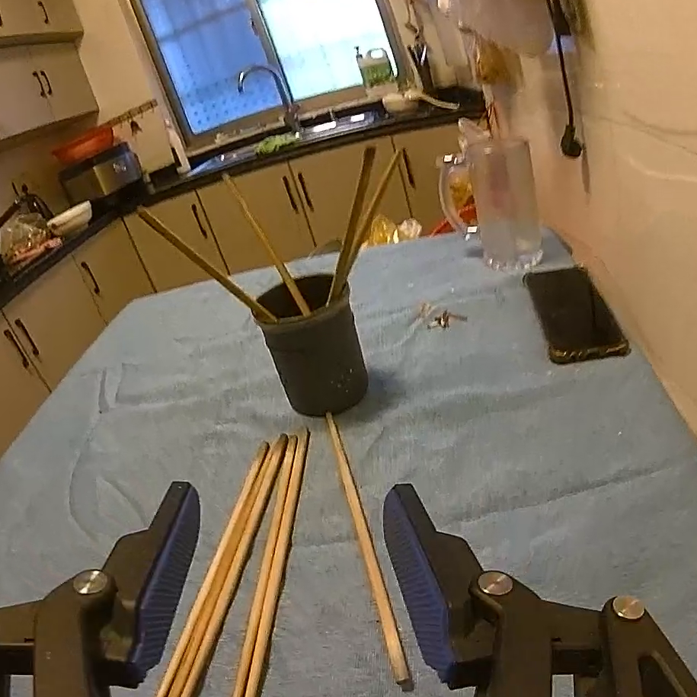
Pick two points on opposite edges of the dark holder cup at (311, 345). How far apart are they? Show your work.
Real span ~ 11.9 cm
Endpoints: (296, 278), (326, 412)
Span in pixels = sqrt((326 - 296)**2 + (412 - 278)**2) = 137 px
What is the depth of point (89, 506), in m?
0.38
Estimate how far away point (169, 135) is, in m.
1.78
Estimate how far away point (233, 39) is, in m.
1.79
